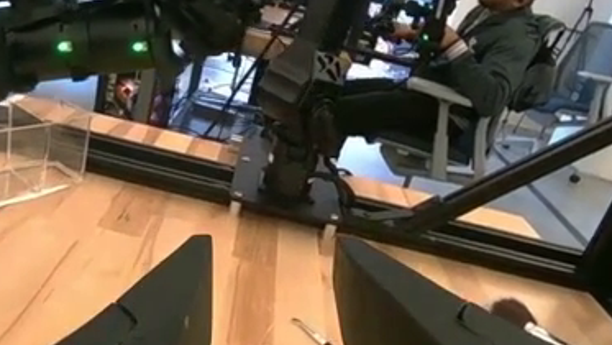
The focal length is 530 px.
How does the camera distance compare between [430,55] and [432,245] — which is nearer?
[432,245]

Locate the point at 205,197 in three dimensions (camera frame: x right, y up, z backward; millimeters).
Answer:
(-114, -29, -589)

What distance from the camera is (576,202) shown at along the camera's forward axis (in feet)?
12.676

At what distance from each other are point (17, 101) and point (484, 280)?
51.2cm

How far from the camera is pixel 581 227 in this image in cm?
344.5

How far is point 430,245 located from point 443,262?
0.022 meters

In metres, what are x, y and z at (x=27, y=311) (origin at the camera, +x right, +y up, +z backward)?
(-0.201, -0.100, -0.358)

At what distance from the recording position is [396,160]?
2184mm

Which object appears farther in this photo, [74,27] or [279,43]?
[279,43]

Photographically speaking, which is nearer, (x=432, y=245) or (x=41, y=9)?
(x=41, y=9)

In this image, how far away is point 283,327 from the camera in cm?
43.2

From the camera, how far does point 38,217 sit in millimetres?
466

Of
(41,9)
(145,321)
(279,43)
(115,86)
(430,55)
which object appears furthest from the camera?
(115,86)

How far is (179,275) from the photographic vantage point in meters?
0.083

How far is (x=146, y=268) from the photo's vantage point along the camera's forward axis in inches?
17.65

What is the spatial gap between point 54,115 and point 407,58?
5.884 ft

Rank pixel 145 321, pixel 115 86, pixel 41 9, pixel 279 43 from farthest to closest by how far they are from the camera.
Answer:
pixel 115 86, pixel 279 43, pixel 41 9, pixel 145 321

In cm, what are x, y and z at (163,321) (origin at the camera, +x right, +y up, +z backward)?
(-1.9, -1.9, -6.7)

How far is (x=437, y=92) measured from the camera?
2.029 metres

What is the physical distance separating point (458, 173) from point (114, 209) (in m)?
1.857

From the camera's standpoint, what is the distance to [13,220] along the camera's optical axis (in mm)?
449

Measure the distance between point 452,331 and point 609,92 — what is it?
4340 mm

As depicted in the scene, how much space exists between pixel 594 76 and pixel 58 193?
12.578ft
